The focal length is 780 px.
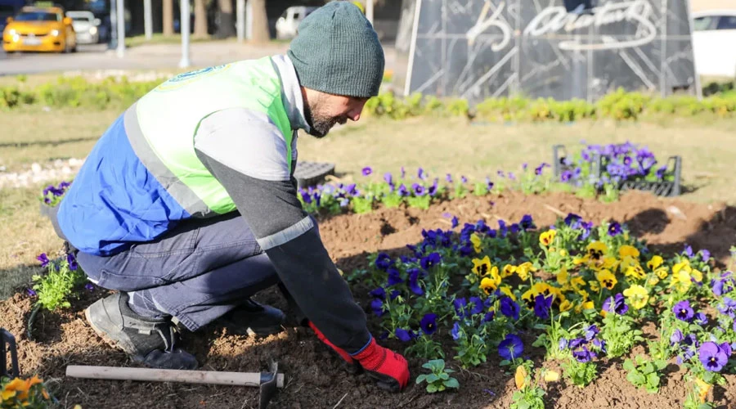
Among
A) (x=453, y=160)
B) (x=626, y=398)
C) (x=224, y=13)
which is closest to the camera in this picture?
(x=626, y=398)

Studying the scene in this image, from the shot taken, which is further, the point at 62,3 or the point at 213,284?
the point at 62,3

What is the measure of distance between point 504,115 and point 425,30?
5.13 feet

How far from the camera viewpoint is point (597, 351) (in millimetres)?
3004

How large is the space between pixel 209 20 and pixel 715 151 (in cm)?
4395

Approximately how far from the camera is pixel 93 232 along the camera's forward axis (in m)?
2.68

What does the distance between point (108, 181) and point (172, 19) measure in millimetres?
34570

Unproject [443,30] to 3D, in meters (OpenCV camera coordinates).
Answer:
(0.94, -2.16, 9.68)

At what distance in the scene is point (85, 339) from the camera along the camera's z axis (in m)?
3.01

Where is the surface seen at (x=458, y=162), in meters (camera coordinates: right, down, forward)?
(0.80, -0.37, 6.89)

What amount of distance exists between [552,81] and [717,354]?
747 centimetres

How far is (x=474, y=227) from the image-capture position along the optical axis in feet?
13.8

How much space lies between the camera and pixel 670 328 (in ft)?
10.1

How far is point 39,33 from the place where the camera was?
22797mm

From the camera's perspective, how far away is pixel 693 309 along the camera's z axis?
3566 millimetres

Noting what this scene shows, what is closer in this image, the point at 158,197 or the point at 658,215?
the point at 158,197

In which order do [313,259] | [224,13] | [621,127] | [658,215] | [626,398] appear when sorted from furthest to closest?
[224,13]
[621,127]
[658,215]
[626,398]
[313,259]

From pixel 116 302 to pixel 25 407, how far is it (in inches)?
42.4

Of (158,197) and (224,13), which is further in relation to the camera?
(224,13)

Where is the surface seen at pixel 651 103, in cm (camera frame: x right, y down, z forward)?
(331, -118, 911)

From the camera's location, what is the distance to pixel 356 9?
7.97 feet

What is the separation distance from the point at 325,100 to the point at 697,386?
1560mm

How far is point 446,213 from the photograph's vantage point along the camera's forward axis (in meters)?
4.80
